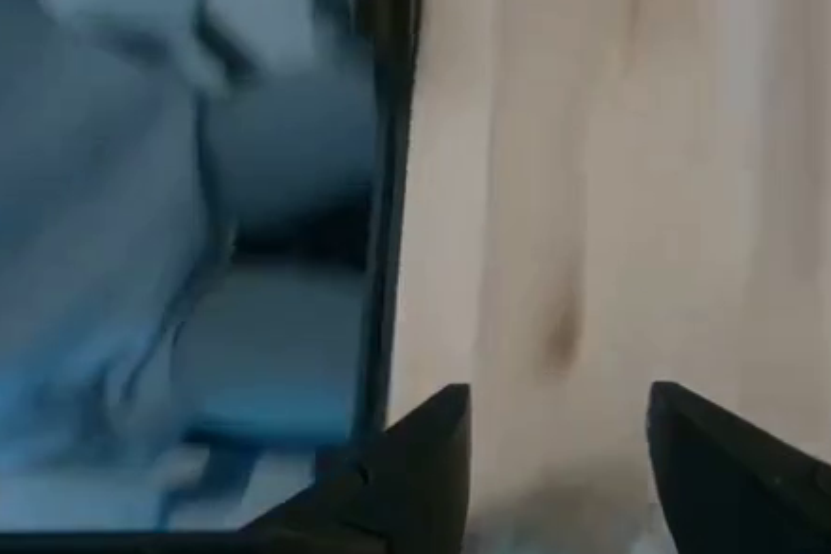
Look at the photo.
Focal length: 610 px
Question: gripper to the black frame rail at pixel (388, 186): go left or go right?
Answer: left

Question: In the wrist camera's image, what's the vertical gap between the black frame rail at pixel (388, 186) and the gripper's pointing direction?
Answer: 0.002 m up

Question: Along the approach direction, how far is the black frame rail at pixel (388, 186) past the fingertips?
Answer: approximately 0.212 m

